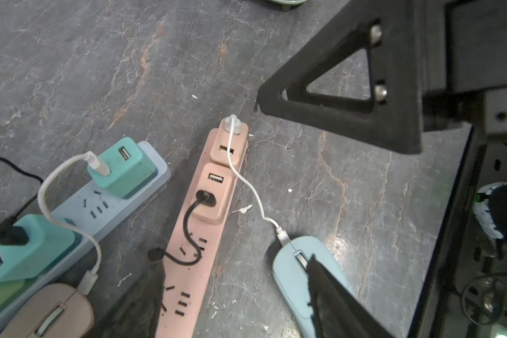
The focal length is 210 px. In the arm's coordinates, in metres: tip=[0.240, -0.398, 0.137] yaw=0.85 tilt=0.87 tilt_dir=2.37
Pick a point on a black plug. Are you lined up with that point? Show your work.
Black plug: at (11, 235)
Going straight down, the gripper lands at: (227, 258)
Gap right in the image ≈ -0.144 m
Gap up in the image ≈ 0.017 m
Image right, in the arm's axes = (cos(yaw), sin(yaw)) = (cos(0.85), sin(0.85)) = (0.660, 0.751)
Image up, in the arm's axes = (-sin(yaw), cos(yaw)) = (-0.751, 0.660)
Move = gap right × image right + gap up × image up = -0.144 × (0.660, 0.751) + 0.017 × (-0.751, 0.660) = (-0.108, -0.097) m
New position = tip + move = (0.240, -0.398) + (-0.108, -0.097) = (0.132, -0.495) m
Length of the move = √((-0.108)² + (-0.097)²) = 0.145 m
Lined up (within 0.02 m)? 0.145 ≥ 0.02, so no
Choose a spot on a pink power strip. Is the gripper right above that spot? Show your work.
Pink power strip: at (187, 280)
Going straight down, the gripper lands at: (227, 258)
Gap right in the image ≈ -0.036 m
Gap up in the image ≈ -0.015 m
Image right, in the arm's axes = (cos(yaw), sin(yaw)) = (cos(0.85), sin(0.85)) = (0.660, 0.751)
Image up, in the arm's axes = (-sin(yaw), cos(yaw)) = (-0.751, 0.660)
Move = gap right × image right + gap up × image up = -0.036 × (0.660, 0.751) + (-0.015) × (-0.751, 0.660) = (-0.012, -0.037) m
New position = tip + move = (0.240, -0.398) + (-0.012, -0.037) = (0.228, -0.435) m
Length of the move = √((-0.012)² + (-0.037)²) = 0.039 m
Lined up (within 0.02 m)? 0.039 ≥ 0.02, so no
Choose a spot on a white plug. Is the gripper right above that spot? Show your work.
White plug: at (95, 162)
Going straight down, the gripper lands at: (227, 258)
Gap right in the image ≈ -0.097 m
Gap up in the image ≈ 0.062 m
Image right, in the arm's axes = (cos(yaw), sin(yaw)) = (cos(0.85), sin(0.85)) = (0.660, 0.751)
Image up, in the arm's axes = (-sin(yaw), cos(yaw)) = (-0.751, 0.660)
Move = gap right × image right + gap up × image up = -0.097 × (0.660, 0.751) + 0.062 × (-0.751, 0.660) = (-0.111, -0.032) m
New position = tip + move = (0.240, -0.398) + (-0.111, -0.032) = (0.129, -0.430) m
Length of the move = √((-0.111)² + (-0.032)²) = 0.116 m
Lined up (within 0.02 m)? 0.116 ≥ 0.02, so no
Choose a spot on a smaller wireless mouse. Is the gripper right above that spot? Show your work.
Smaller wireless mouse: at (57, 313)
Going straight down, the gripper lands at: (227, 258)
Gap right in the image ≈ -0.141 m
Gap up in the image ≈ -0.036 m
Image right, in the arm's axes = (cos(yaw), sin(yaw)) = (cos(0.85), sin(0.85)) = (0.660, 0.751)
Image up, in the arm's axes = (-sin(yaw), cos(yaw)) = (-0.751, 0.660)
Move = gap right × image right + gap up × image up = -0.141 × (0.660, 0.751) + (-0.036) × (-0.751, 0.660) = (-0.066, -0.130) m
New position = tip + move = (0.240, -0.398) + (-0.066, -0.130) = (0.174, -0.528) m
Length of the move = √((-0.066)² + (-0.130)²) = 0.146 m
Lined up (within 0.02 m)? 0.146 ≥ 0.02, so no
